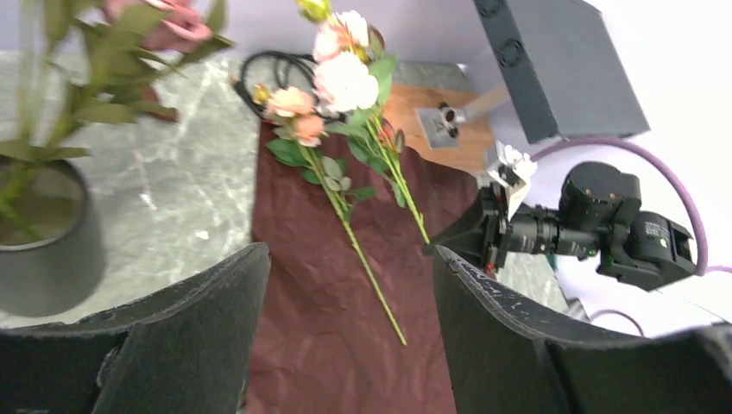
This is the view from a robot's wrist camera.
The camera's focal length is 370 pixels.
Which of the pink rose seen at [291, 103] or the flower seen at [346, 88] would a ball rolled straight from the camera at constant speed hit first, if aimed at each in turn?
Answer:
the flower
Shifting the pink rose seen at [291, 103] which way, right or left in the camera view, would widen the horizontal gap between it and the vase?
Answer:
right
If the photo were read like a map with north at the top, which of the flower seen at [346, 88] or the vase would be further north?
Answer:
the flower
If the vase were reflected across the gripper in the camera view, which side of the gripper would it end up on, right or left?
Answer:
right
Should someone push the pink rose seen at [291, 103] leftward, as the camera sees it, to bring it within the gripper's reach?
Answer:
no
